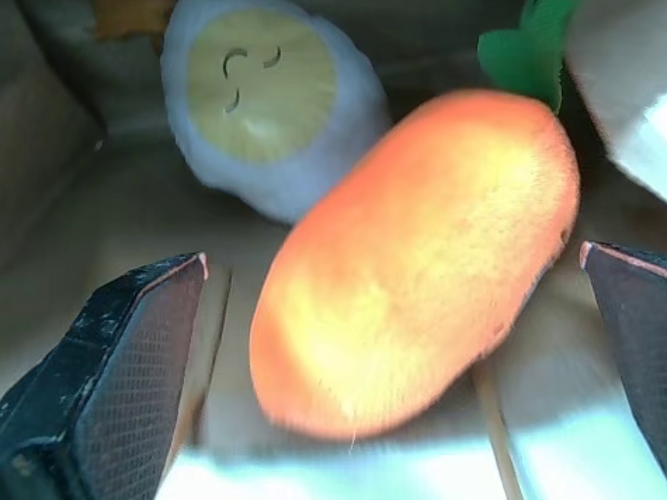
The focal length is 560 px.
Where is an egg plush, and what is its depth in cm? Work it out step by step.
Location: (274, 99)
Endpoints: (187, 162), (327, 22)
Size in the image = √((327 - 187)² + (162 - 22)²) = 198 px
Physical size ≈ 6.0 cm
Depth = focal length × physical size / size in the image = 560 × 6.0 / 198 = 17.0 cm
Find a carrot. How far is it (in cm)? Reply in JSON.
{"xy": [409, 271], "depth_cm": 10.5}
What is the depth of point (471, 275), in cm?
10.5
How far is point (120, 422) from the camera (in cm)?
6.6
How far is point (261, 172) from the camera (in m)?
0.156
